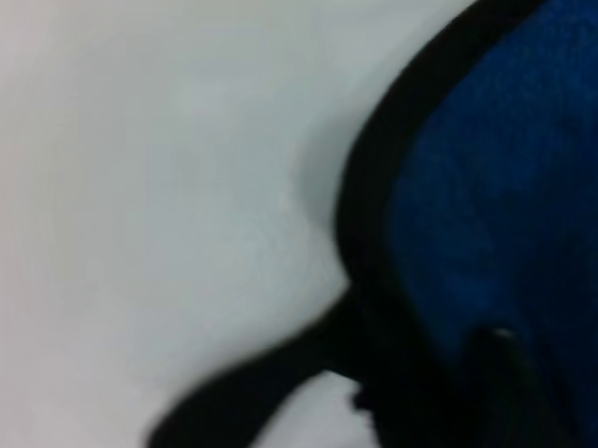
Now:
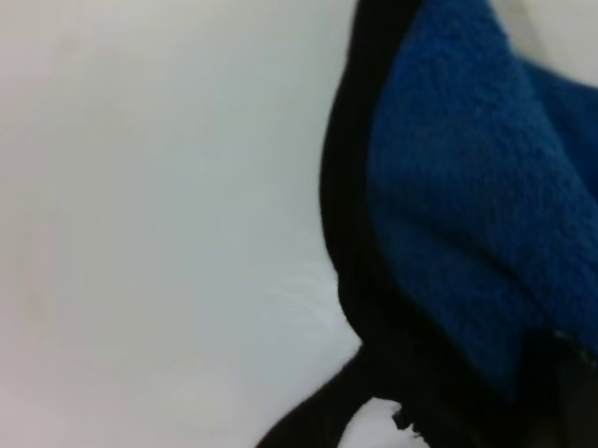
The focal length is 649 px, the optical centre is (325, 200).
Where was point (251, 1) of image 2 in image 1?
out of view
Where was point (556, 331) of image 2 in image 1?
on the gripper
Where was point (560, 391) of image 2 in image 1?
on the gripper
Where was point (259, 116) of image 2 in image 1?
out of view
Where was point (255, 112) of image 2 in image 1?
out of view
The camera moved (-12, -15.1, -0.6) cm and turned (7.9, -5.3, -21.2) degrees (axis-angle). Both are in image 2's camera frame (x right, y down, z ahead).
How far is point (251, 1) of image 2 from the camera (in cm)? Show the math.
Match in image 1: out of view, so can't triangulate
Estimated depth: about 16.1 cm
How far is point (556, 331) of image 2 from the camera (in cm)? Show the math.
Match in image 1: it moves with the camera, so can't triangulate
Estimated depth: about 12.3 cm
